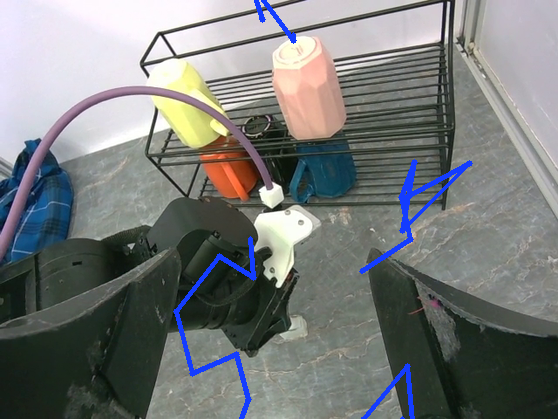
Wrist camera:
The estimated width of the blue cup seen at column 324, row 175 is 9.6 centimeters.
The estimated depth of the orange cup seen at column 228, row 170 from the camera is 55.0 centimeters.
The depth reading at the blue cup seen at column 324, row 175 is 51.1 centimeters.
